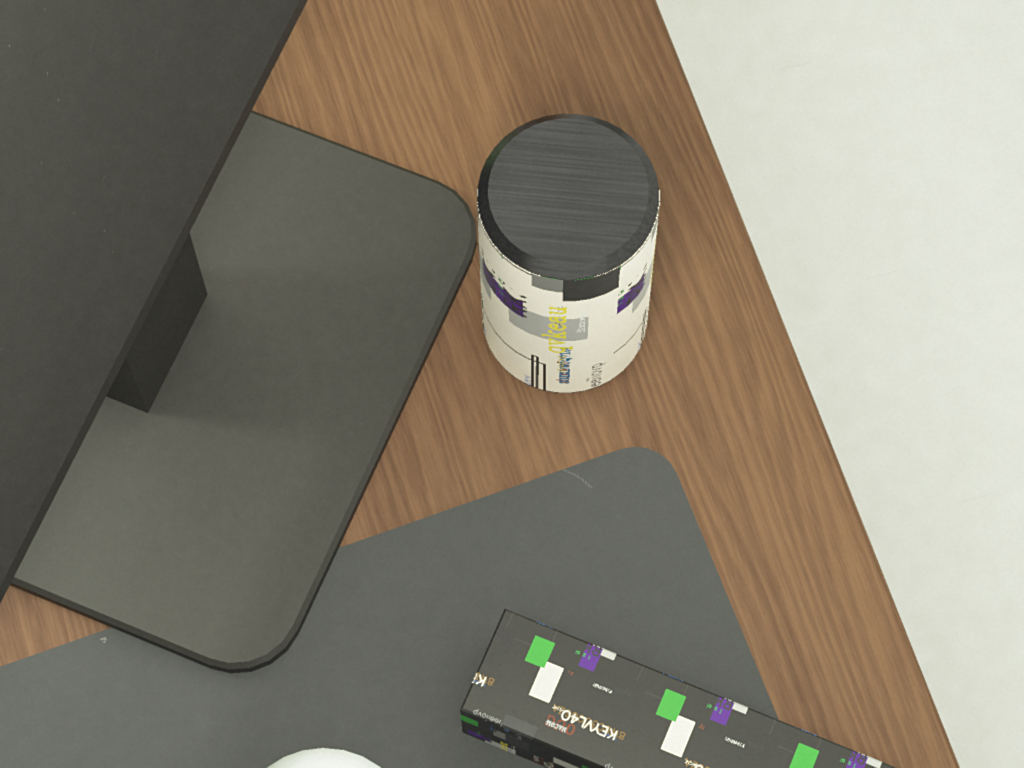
Between the can at column 566, row 251 and point column 1021, row 382, which is further from where the shot was taken? Reply in plain English.
Answer:
Given point column 1021, row 382 and the can at column 566, row 251, the farther one from the lens is point column 1021, row 382.
What depth does the camera see point column 201, row 220 at? Reply in plain English.
Answer:
From the viewpoint of this photo, point column 201, row 220 is 1.073 meters away.
Estimate the camera's range to point column 323, row 488. Reply in plain English.
Answer:
Point column 323, row 488 sits 1.031 meters from the camera.
How far does the camera sit from point column 345, row 182? Reply in plain English.
Answer:
The distance between the lens and point column 345, row 182 is 1.079 meters.
What's the z-distance of point column 480, row 216 from the camera? Reply in plain English.
Answer:
The z-distance from the camera to point column 480, row 216 is 0.956 meters.
